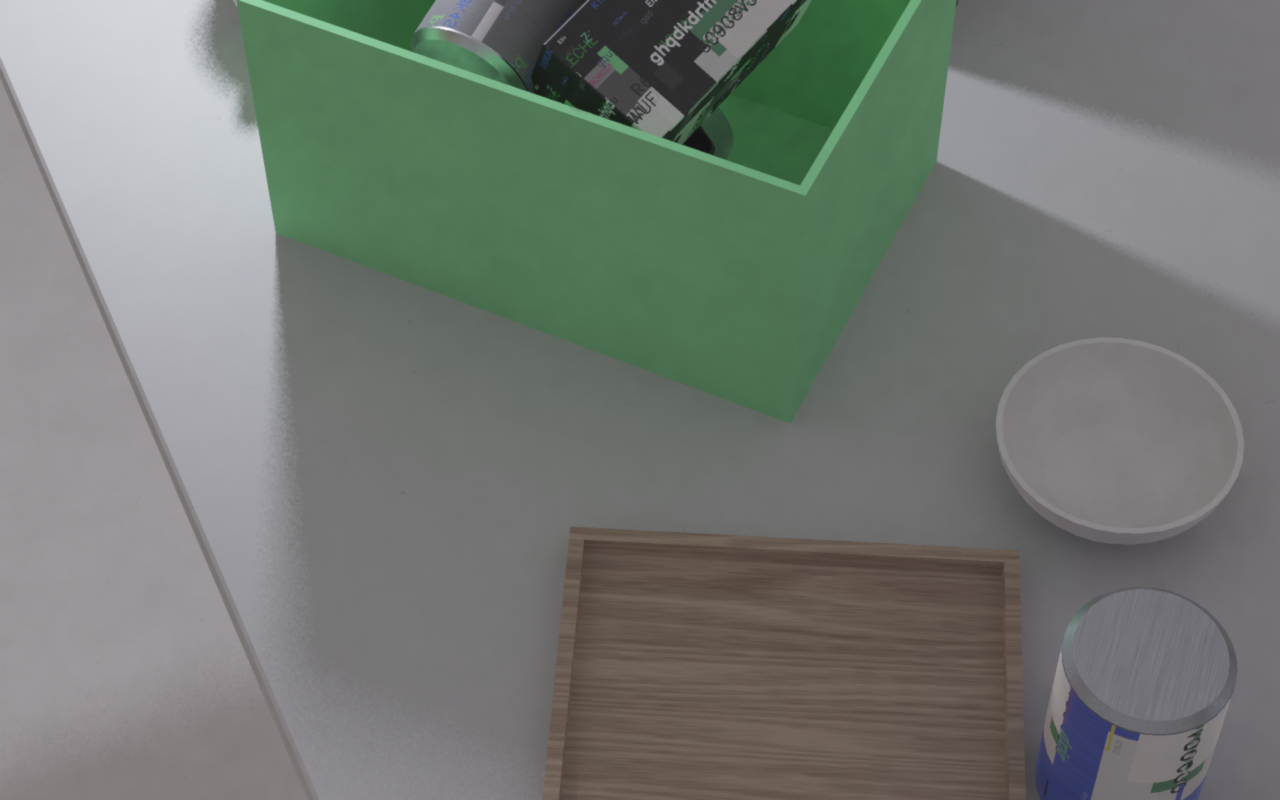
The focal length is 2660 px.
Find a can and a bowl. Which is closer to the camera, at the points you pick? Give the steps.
Can: pixel (1136, 699), depth ≈ 111.1 cm
Bowl: pixel (1118, 440), depth ≈ 132.8 cm
Comparison: 111.1 < 132.8
Closer to the camera: can
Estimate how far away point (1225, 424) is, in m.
1.299
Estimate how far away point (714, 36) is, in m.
1.265
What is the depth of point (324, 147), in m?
1.344
